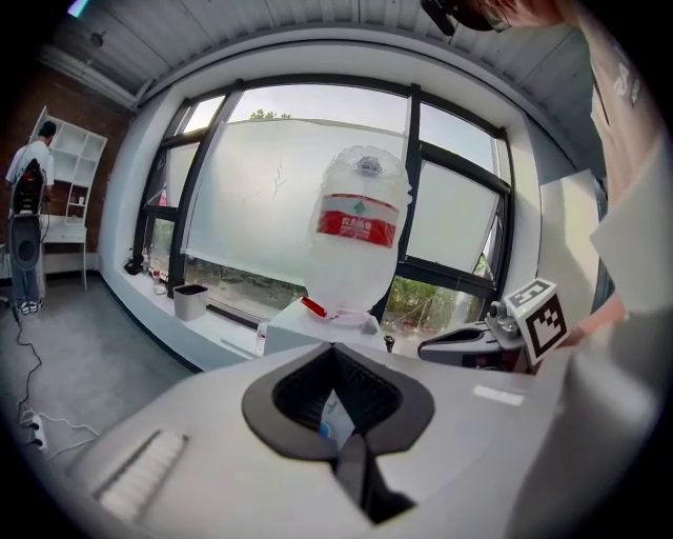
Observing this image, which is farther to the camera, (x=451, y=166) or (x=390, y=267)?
(x=451, y=166)

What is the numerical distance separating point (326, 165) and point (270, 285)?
94.0 centimetres

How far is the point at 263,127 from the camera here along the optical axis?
98.4cm

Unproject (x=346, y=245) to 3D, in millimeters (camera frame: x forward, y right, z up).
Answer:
(341, 25, 47)

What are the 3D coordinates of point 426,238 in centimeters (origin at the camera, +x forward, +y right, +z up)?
(96.7, 61.3, 19.4)

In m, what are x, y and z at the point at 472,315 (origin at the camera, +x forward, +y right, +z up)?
(1.007, 1.104, -0.385)

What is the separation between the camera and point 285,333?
343mm

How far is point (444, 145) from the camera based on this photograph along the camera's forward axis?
88.9 centimetres

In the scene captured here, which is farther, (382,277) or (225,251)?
(225,251)

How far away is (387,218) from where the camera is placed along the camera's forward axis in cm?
34.9

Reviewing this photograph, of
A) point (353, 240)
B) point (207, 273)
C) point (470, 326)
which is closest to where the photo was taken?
point (470, 326)

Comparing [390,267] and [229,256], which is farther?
[229,256]

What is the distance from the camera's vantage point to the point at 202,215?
1070mm

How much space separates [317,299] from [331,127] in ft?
4.12

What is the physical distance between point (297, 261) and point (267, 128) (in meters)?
1.12

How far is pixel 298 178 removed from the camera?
0.99 meters

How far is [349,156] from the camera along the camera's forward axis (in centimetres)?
34.2

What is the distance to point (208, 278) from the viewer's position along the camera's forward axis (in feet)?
3.80

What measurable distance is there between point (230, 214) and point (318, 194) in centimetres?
68.6

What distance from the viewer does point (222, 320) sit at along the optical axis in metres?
0.98

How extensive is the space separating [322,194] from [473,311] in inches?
55.27

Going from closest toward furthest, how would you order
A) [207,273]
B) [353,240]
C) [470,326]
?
[470,326], [353,240], [207,273]

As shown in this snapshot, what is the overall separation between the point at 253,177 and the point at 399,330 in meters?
1.55
